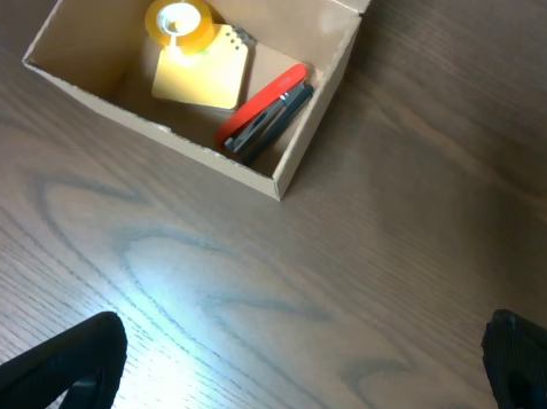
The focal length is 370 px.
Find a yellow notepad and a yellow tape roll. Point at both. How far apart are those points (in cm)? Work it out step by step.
Yellow notepad: at (197, 79), depth ≈ 33.6 cm
Yellow tape roll: at (180, 26), depth ≈ 33.4 cm
Difference across the image ≈ 5.0 cm
Depth difference = 33.6 - 33.4 = 0.2 cm
Straight-line distance = √(difference across the image² + depth difference²) = √(5.0² + 0.2²) = 5.0 cm
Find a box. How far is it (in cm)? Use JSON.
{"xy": [93, 52], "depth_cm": 29.8}
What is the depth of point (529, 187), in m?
0.35
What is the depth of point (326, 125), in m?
0.35
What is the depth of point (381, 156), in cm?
34.8
